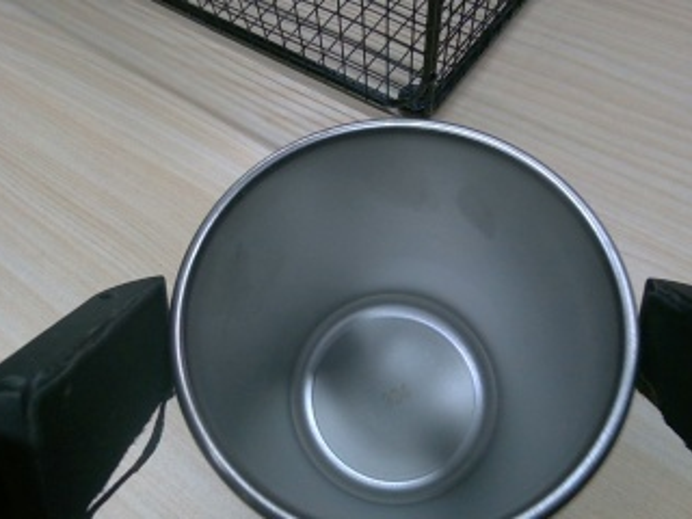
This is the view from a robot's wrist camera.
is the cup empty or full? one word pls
Empty

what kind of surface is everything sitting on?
It's a light surface with a wood-grain pattern.

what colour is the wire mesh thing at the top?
Black

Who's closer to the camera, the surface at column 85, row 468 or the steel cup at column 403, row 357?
surface at column 85, row 468

